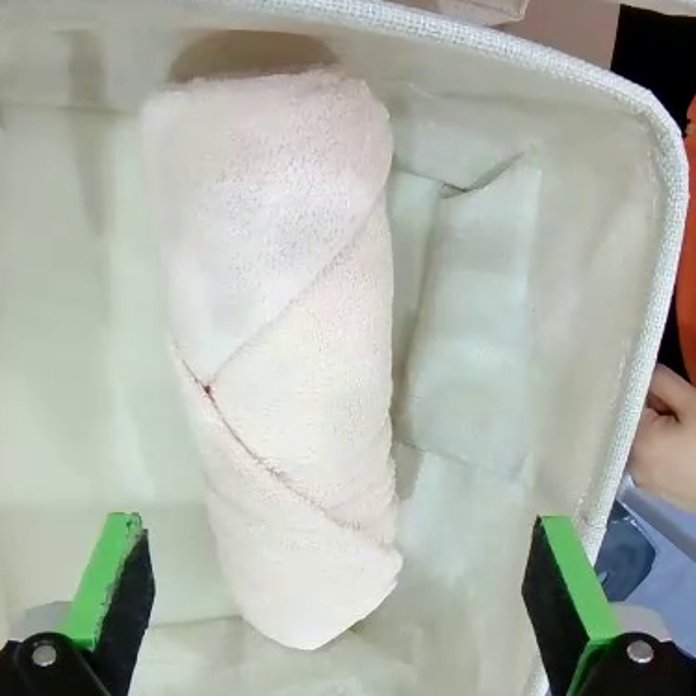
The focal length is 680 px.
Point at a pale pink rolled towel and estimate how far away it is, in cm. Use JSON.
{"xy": [277, 414], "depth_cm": 20.7}
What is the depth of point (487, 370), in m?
0.261
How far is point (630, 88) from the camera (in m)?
0.165
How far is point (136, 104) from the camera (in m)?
0.213
